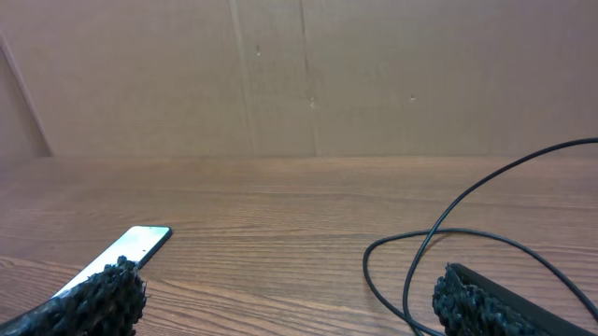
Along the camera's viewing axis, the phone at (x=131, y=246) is 425 mm out.
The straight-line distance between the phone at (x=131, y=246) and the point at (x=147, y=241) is 22 mm.
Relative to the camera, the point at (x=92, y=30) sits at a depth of 694 mm.
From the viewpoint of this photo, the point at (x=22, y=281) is 402 mm away.
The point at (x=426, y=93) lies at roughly 550 mm from the camera.
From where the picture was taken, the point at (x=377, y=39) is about 537 mm away.
